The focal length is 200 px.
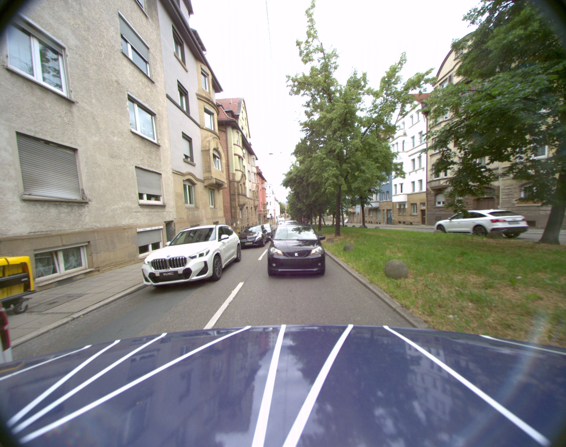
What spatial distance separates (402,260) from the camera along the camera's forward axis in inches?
239

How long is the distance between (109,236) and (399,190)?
3435 cm

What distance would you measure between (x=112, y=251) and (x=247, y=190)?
26552mm

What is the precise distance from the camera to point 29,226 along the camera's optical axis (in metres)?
5.17

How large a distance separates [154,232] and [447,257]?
1188cm

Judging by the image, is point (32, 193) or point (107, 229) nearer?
point (32, 193)

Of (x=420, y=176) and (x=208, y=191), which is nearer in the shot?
(x=208, y=191)

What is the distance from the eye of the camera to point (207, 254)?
5326mm

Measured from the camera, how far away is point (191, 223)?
44.1 feet

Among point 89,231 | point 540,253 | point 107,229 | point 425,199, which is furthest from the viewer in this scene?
point 425,199

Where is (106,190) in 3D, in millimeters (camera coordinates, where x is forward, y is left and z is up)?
(7378, 6608, 1295)

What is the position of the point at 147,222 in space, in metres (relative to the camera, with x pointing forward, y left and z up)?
(9.46, 6.48, 0.16)

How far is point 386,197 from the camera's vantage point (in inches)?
1461

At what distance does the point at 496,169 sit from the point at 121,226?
27181mm

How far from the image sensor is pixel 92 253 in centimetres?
666

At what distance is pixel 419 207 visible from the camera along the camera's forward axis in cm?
2782

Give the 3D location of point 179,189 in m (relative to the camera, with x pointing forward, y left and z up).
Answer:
(12.39, 6.50, 2.28)

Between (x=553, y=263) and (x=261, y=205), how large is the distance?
45361 mm

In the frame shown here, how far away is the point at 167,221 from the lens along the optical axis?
11116mm

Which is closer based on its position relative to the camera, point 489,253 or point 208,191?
point 489,253

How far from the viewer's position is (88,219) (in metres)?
6.70

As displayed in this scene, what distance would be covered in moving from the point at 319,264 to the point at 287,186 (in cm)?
1828

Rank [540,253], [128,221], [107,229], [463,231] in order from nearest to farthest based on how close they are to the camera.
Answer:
[540,253], [107,229], [128,221], [463,231]
